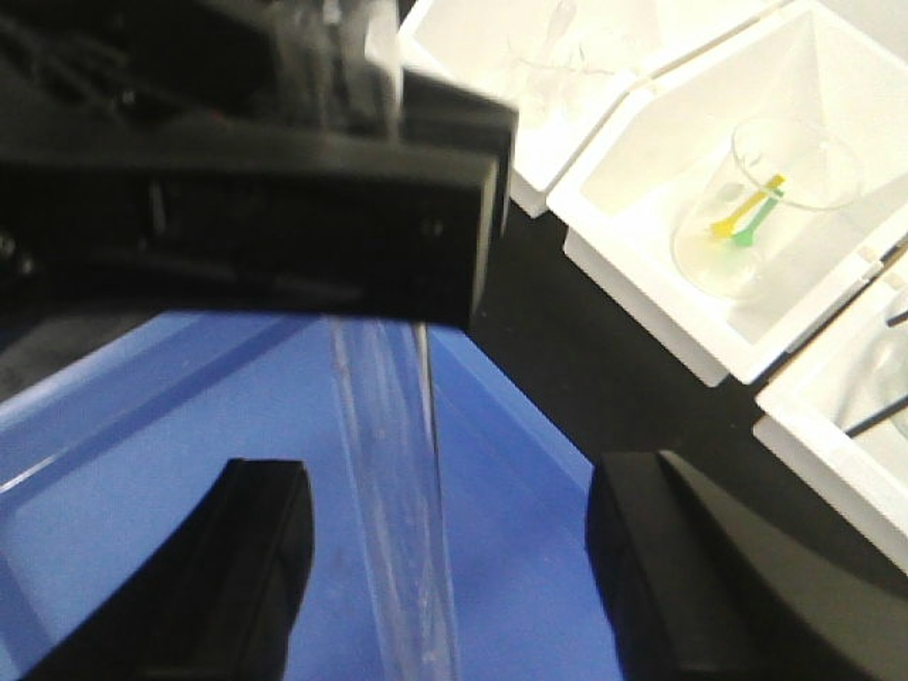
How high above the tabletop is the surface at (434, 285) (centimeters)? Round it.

29 cm.

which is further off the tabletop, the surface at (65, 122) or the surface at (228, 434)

The surface at (65, 122).

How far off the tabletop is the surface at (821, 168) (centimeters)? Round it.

6 cm.

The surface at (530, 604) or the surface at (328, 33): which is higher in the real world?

The surface at (328, 33).

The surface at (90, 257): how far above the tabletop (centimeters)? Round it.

29 cm.

